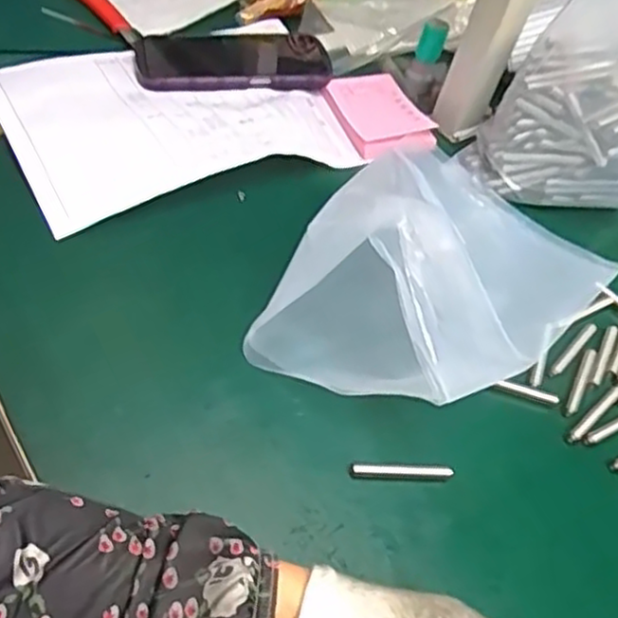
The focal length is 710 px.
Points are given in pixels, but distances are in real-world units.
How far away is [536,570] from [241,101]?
430 mm

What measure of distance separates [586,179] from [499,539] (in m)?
0.303

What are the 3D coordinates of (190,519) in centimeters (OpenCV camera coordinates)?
(-5.5, 9.8, 31.5)

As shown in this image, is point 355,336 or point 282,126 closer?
point 355,336

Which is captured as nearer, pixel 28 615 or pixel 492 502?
pixel 28 615

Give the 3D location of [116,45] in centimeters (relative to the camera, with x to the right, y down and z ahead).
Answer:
(-18.3, -24.4, 66.2)

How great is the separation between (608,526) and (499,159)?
30.0 cm

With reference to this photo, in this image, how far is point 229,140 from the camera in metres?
0.557

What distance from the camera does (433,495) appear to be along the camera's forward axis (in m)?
0.413

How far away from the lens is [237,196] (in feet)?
1.798

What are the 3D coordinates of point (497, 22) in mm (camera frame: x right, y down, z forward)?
(136, -213, 585)

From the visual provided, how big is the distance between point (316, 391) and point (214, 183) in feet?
0.631

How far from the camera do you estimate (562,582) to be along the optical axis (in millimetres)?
397

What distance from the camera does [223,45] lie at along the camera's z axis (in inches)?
27.50

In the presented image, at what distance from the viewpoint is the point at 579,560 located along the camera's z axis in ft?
1.342

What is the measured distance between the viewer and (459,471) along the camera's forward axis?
42.7 centimetres

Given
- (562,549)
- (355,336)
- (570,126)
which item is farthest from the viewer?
(570,126)

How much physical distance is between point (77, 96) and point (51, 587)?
1.476ft

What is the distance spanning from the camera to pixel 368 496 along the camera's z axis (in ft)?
1.319

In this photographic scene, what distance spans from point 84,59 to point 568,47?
1.299ft

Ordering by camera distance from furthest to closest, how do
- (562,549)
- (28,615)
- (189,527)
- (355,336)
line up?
(355,336)
(562,549)
(189,527)
(28,615)

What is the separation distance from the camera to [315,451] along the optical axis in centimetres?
41.3

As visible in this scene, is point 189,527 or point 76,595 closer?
point 76,595
